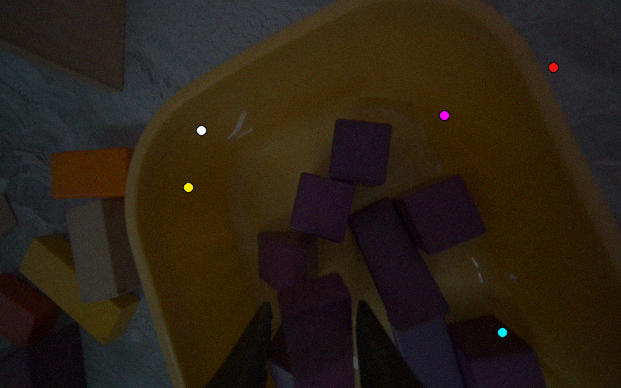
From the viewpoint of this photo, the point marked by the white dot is 4.2 inches away.
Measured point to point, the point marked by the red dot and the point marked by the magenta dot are 3.1 inches apart.
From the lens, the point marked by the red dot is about 5.0 inches away.
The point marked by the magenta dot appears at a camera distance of 4.5 inches.
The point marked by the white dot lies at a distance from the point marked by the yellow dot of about 1.2 inches.
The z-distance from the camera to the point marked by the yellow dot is 4.6 inches.
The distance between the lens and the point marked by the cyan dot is 4.5 inches.
